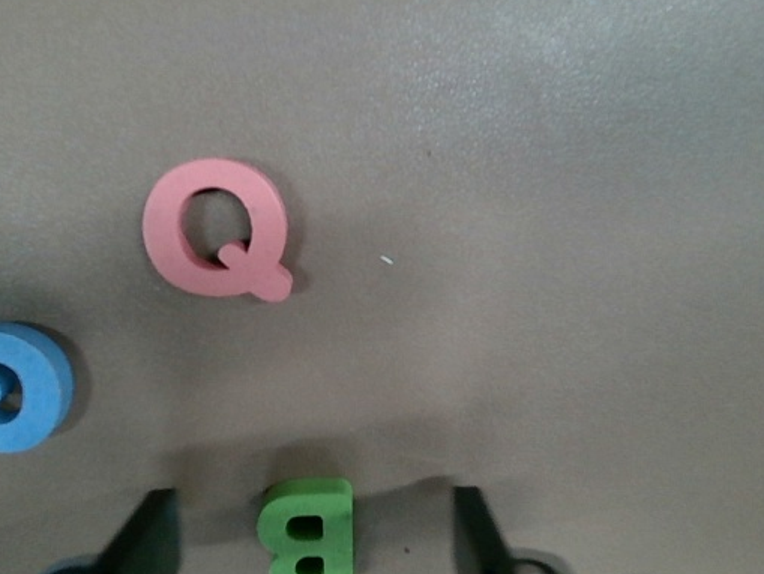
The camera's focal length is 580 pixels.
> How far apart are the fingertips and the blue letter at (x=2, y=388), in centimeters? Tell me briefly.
About 8.7 centimetres from the blue letter at (x=2, y=388).
